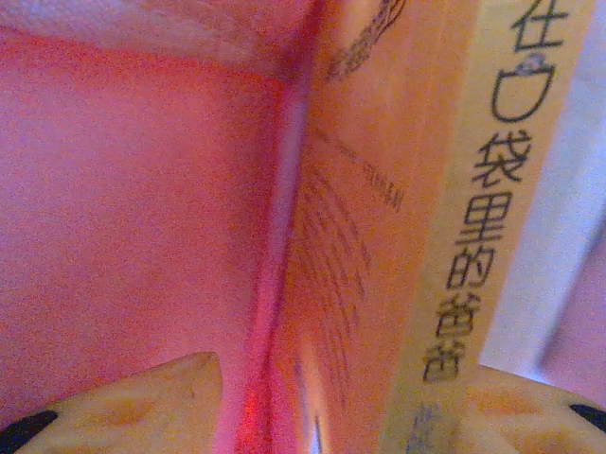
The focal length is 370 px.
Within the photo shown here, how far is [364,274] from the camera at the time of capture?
0.069 meters

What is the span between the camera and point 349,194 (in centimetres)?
7.7

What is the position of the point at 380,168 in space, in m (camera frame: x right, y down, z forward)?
(0.013, -0.010, 0.064)

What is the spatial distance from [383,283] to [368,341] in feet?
0.039

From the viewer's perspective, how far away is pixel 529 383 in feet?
0.230

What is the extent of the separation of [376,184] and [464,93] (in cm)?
2.3

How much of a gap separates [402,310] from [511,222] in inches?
0.77

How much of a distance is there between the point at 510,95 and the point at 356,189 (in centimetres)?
3.3

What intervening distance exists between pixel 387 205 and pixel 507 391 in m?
0.043

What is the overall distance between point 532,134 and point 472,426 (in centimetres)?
4.5

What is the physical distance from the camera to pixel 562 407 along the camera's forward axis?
6.2 centimetres

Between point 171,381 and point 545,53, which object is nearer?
point 545,53

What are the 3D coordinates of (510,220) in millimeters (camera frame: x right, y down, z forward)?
(28, -1, 50)

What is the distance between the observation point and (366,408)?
6.5cm

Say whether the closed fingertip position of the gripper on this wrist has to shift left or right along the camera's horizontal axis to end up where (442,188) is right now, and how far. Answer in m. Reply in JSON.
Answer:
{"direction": "right", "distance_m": 0.017}

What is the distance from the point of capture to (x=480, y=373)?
75 mm

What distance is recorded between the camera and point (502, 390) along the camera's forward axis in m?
0.070

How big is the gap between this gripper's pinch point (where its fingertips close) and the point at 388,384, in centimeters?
3.8

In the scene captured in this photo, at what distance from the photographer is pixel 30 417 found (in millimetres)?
62

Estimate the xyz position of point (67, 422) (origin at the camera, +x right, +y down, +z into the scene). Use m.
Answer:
(-0.039, 0.032, 0.060)

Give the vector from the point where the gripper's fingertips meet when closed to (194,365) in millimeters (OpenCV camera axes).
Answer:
(-26, -5, -12)

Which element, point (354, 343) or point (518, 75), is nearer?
point (518, 75)

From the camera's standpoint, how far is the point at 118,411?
2.72 inches

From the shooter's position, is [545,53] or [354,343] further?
[354,343]
